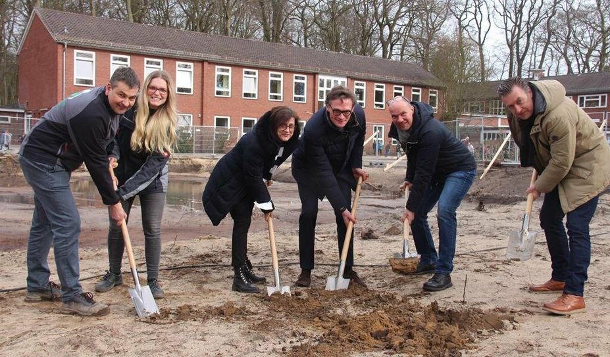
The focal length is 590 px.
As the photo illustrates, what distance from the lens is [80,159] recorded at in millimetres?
4582

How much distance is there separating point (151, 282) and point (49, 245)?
0.89m

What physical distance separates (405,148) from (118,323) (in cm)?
301

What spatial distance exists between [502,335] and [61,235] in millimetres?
3285

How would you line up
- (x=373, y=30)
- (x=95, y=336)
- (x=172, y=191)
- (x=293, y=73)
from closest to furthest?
(x=95, y=336) < (x=172, y=191) < (x=293, y=73) < (x=373, y=30)

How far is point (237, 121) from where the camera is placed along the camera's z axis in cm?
3738

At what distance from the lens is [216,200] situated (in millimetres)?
5324

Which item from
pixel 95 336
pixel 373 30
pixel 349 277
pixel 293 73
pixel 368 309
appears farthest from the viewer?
pixel 373 30

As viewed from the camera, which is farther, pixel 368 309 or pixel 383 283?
pixel 383 283

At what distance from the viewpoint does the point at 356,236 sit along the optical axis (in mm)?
9008

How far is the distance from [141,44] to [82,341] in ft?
108

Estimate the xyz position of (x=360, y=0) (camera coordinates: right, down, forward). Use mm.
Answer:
(4482, -14408, 48062)

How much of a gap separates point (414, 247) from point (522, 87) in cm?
345

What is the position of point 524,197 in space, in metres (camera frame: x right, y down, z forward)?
(5.73, 0.50, 15.45)

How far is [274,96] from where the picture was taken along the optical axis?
39.1m

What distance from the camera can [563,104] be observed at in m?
4.57

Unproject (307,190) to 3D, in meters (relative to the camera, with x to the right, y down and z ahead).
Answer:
(0.02, 0.12, 5.61)

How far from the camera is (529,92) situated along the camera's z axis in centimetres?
464

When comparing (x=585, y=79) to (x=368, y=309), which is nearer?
(x=368, y=309)

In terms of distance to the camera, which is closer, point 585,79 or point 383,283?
point 383,283

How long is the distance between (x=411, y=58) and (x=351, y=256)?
1845 inches

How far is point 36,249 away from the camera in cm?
484

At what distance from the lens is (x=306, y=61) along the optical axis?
41.2 metres
